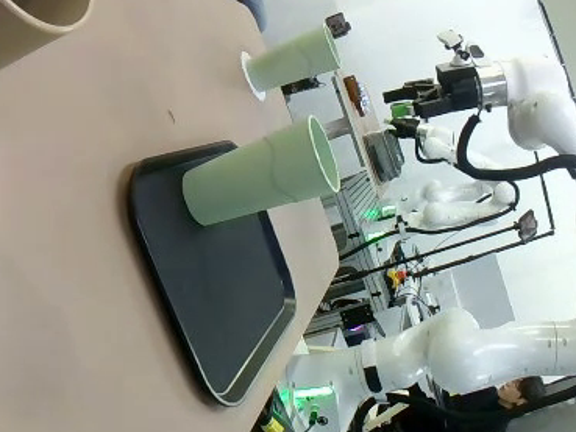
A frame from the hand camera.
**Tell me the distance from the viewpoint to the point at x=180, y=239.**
Depth: 57 centimetres.

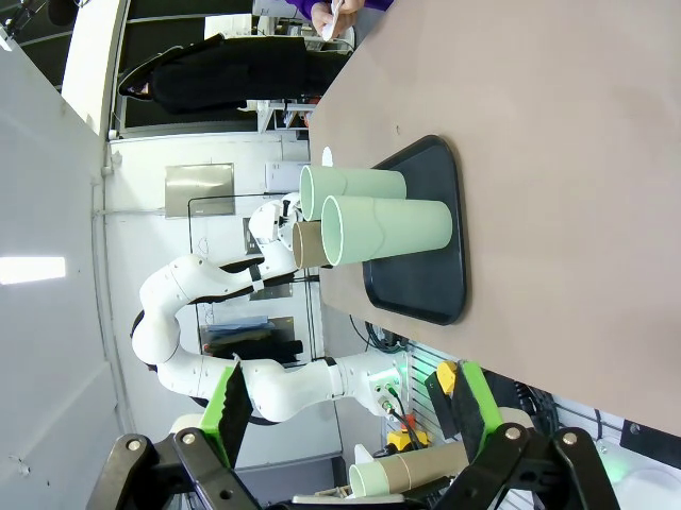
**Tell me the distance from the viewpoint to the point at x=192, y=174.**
Depth: 401 centimetres.

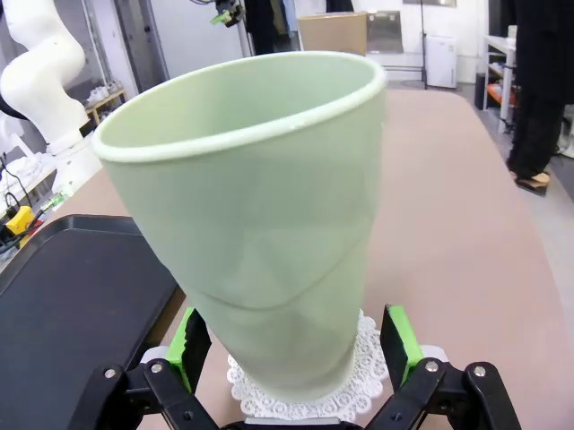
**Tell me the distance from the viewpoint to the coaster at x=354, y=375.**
Depth: 17 centimetres.

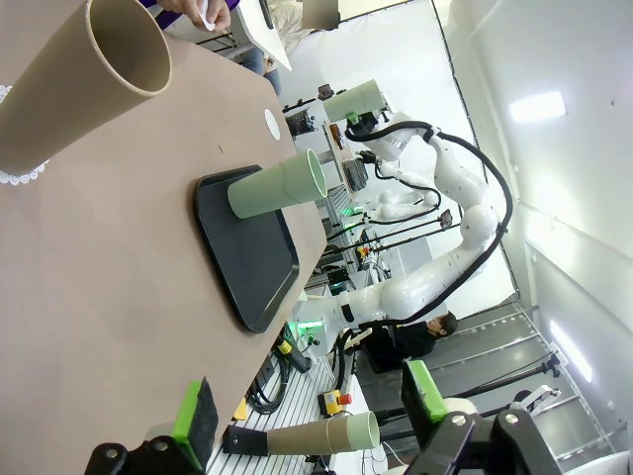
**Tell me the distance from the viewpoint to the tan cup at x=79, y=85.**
Depth: 16 centimetres.

